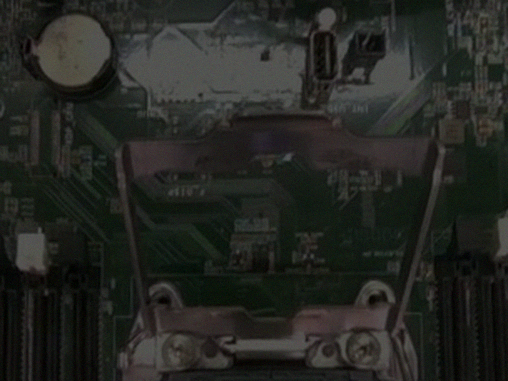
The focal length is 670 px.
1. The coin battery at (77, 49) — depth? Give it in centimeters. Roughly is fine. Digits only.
17
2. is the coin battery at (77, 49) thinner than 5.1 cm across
Yes
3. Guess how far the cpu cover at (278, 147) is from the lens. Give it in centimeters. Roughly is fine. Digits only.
12
